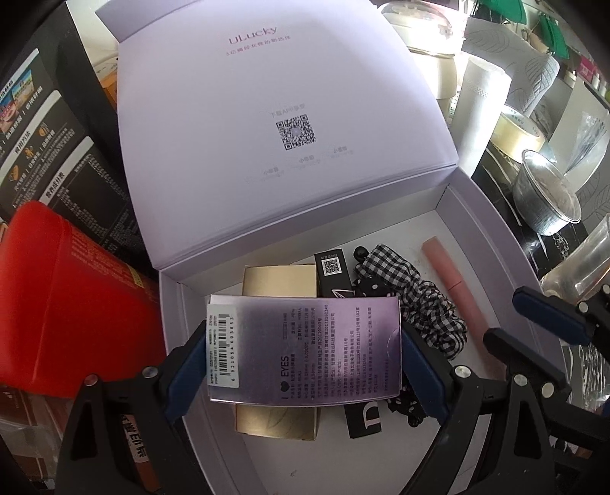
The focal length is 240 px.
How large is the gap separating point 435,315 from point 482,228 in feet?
0.250

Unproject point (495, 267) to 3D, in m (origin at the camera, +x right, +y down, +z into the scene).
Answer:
(0.140, 0.007, 0.128)

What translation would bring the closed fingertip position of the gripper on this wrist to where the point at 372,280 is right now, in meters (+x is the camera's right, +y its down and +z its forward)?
(0.041, -0.021, 0.005)

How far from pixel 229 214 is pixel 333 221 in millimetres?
64

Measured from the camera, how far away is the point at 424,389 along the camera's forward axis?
7.2 centimetres

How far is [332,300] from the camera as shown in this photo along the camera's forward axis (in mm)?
107

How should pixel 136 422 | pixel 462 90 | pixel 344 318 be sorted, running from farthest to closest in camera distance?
pixel 462 90 > pixel 344 318 > pixel 136 422

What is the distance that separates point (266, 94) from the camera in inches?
4.47

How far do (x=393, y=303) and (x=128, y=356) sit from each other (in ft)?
0.469

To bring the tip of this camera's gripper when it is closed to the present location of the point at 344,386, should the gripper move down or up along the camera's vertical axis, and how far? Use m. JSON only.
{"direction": "down", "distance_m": 0.022}

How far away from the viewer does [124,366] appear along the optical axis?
0.290 ft

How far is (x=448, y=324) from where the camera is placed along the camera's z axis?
11.5 cm

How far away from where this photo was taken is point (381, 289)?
13.2 cm

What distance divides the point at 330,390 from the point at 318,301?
0.136ft

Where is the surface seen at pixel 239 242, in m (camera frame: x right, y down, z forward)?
(-0.037, -0.009, 0.133)

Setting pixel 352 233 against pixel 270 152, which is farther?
pixel 352 233

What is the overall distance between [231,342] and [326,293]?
64 millimetres

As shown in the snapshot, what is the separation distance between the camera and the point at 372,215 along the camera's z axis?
0.509 feet

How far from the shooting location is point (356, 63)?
0.113 m

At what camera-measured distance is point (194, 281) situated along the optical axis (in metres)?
0.148

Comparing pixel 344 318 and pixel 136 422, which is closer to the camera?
pixel 136 422

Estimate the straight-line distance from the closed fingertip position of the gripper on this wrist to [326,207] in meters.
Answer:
0.065

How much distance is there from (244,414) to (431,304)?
0.408 ft

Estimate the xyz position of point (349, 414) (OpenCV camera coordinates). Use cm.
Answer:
(2.5, 8.6, 10.6)

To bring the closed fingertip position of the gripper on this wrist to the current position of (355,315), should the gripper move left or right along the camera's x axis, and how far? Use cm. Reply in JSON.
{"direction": "right", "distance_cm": 2.4}

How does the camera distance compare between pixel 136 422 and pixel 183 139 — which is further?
pixel 183 139

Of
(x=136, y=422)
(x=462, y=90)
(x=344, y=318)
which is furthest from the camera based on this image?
(x=462, y=90)
